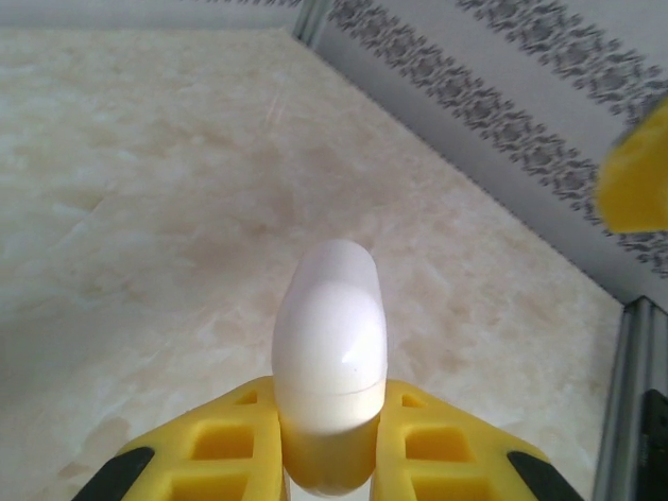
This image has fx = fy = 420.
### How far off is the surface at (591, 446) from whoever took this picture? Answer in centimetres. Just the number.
38.3

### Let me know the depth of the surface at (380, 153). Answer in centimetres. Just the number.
58.6

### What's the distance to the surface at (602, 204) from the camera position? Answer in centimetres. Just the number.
14.2

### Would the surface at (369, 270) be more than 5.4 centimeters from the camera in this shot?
Yes

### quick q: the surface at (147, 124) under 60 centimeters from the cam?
Yes

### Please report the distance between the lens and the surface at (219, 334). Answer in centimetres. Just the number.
30.0

